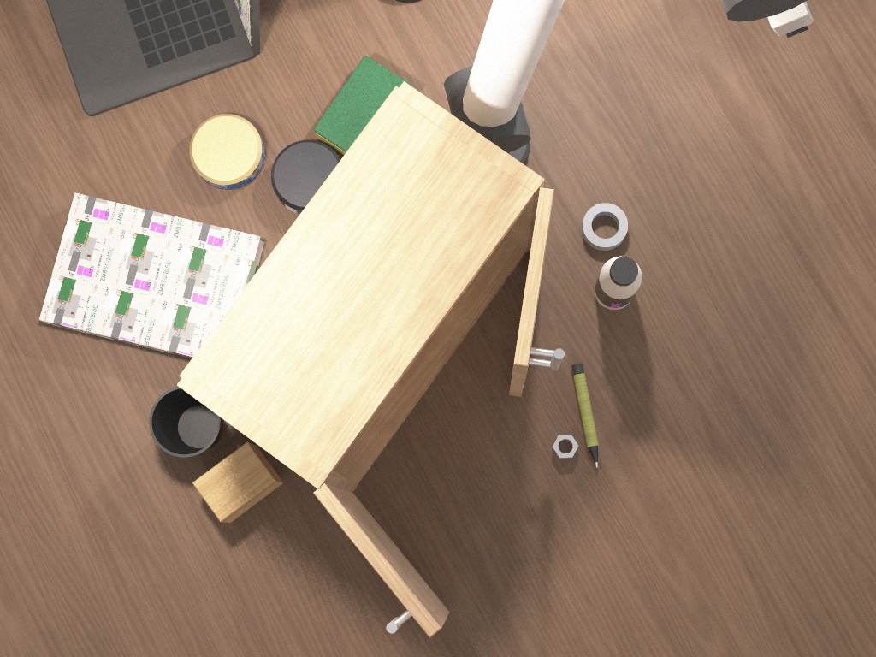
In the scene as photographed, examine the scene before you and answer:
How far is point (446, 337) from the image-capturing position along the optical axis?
1.70 meters

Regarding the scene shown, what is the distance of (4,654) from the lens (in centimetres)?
168.0

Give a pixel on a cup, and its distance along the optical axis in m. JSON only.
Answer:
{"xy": [184, 424], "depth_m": 1.707}

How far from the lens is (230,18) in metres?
1.76

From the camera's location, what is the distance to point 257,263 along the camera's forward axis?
1.73 meters

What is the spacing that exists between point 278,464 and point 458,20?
1.865ft

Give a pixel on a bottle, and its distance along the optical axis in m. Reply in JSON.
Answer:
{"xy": [618, 282], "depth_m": 1.589}

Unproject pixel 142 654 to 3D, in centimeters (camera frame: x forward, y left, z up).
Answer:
(167.5, 33.5, -36.9)

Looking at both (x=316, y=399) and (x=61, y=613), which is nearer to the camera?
(x=316, y=399)

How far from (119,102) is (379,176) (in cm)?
47.5

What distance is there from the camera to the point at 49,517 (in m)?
1.70

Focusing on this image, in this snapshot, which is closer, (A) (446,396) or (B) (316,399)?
(B) (316,399)

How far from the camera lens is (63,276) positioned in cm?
170.6

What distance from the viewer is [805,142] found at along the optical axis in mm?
1734

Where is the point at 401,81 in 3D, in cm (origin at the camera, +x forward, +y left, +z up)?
(172.5, 4.2, 28.8)

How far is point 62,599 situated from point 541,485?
0.56 metres

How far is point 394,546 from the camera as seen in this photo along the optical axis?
1653 millimetres

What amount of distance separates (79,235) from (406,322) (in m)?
0.50

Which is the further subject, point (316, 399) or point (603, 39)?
point (603, 39)
